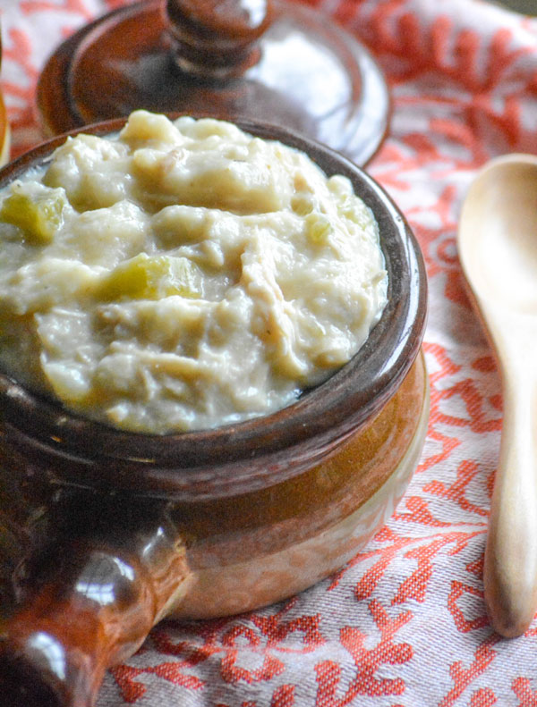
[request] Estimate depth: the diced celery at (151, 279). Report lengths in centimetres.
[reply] The diced celery at (151, 279) lies at roughly 30.4 cm from the camera.
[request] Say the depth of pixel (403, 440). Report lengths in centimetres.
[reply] From where the picture was taken, pixel (403, 440) is about 33.9 cm away.
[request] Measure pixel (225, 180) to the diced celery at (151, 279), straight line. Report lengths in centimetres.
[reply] Pixel (225, 180) and the diced celery at (151, 279) are 3.7 cm apart.
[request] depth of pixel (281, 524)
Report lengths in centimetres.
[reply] The depth of pixel (281, 524) is 31.4 cm.
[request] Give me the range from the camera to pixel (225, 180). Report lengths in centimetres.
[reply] In this image, the depth of pixel (225, 180) is roughly 32.3 cm.
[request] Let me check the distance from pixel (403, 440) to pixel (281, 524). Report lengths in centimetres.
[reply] Taking depth into account, pixel (403, 440) and pixel (281, 524) are 4.6 cm apart.
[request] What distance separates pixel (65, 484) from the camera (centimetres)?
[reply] The camera sees pixel (65, 484) at a depth of 30.1 cm.
